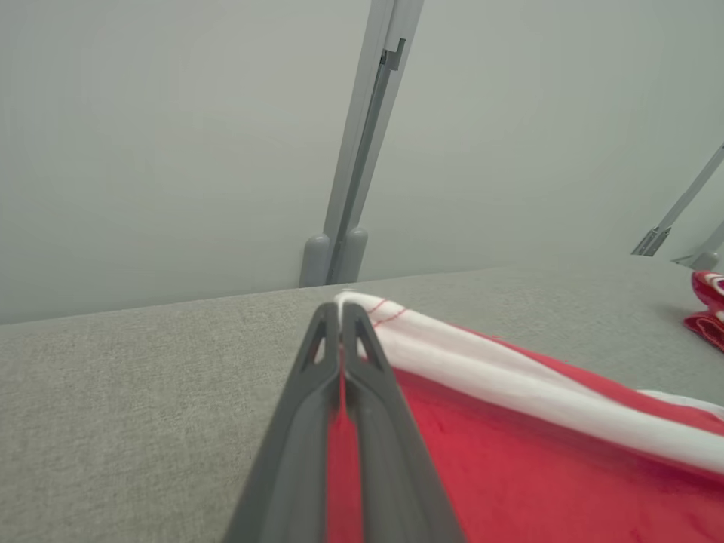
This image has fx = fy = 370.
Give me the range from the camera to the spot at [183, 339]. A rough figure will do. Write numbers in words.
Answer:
Eight inches.
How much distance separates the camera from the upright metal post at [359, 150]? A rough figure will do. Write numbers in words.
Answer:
Twenty inches.
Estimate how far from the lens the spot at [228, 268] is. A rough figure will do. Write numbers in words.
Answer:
Twenty inches.
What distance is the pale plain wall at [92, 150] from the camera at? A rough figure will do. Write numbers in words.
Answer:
Fourteen inches.
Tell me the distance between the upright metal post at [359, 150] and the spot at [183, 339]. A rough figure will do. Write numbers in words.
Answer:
Fifteen inches.
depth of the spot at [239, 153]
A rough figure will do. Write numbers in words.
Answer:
Seventeen inches.
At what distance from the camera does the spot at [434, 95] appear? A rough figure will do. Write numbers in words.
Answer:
Twenty inches.
